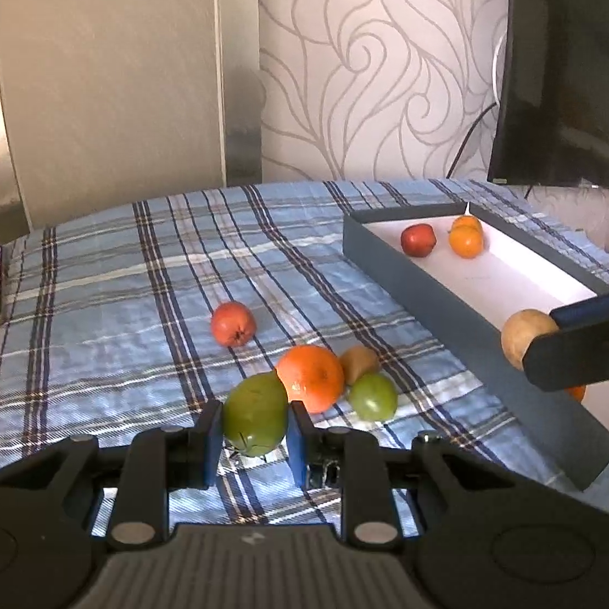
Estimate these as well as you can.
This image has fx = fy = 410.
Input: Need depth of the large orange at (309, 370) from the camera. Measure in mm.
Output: 220 millimeters
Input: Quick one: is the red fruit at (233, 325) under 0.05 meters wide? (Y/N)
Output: Y
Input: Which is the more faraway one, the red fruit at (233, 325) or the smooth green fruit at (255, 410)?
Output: The red fruit
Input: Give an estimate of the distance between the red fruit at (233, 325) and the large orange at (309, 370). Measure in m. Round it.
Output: 0.07 meters
